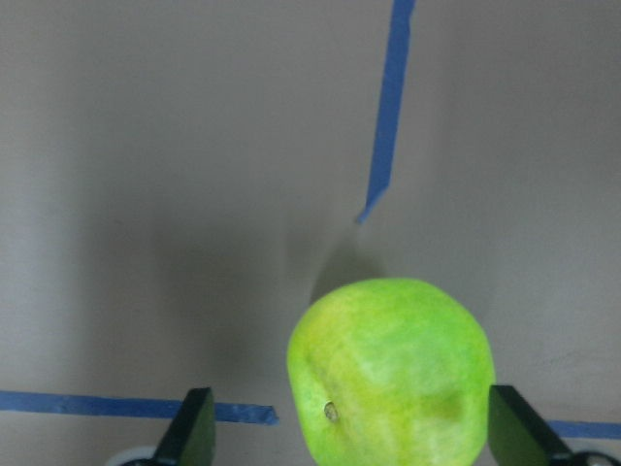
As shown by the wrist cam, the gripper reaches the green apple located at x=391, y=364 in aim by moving up.
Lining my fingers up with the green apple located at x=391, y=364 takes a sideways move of 0.014 m to the right.
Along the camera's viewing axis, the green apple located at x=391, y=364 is 0.153 m out.
